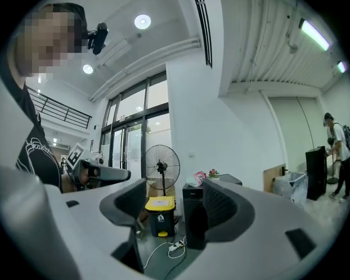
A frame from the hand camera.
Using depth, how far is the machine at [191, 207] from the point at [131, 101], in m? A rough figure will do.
3.8 metres

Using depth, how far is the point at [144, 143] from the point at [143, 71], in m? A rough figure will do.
2.9 metres

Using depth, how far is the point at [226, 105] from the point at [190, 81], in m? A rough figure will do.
1.2 metres

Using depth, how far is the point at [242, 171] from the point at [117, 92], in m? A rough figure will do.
5.5 metres

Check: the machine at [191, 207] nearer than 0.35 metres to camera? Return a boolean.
false

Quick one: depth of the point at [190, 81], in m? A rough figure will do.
2.0 metres

